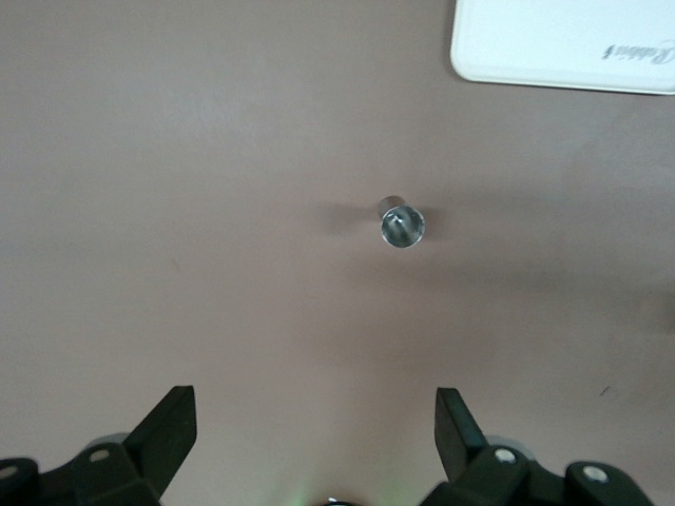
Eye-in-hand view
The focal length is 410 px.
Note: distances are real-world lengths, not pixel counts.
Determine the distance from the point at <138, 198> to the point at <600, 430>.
0.778 meters.

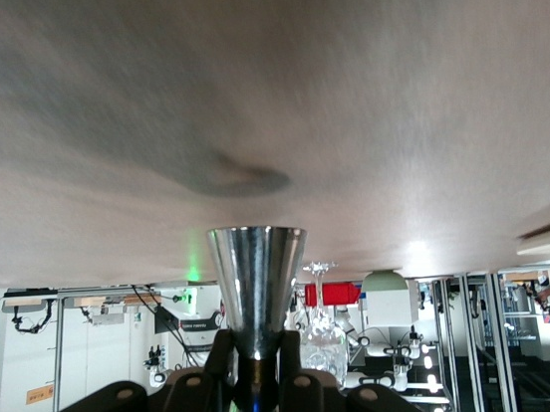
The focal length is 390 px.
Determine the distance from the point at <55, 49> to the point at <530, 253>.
0.442 meters.

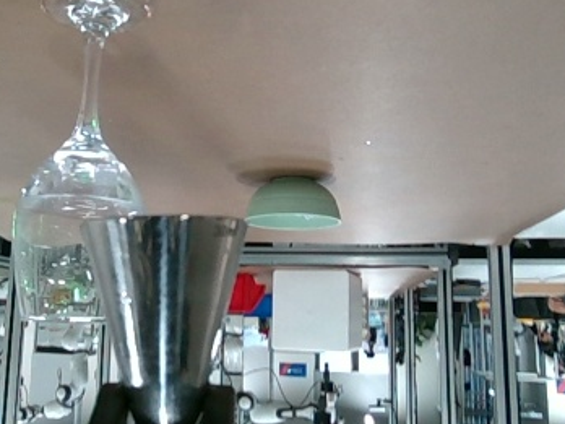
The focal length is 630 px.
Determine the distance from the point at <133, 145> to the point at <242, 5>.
0.346 meters.

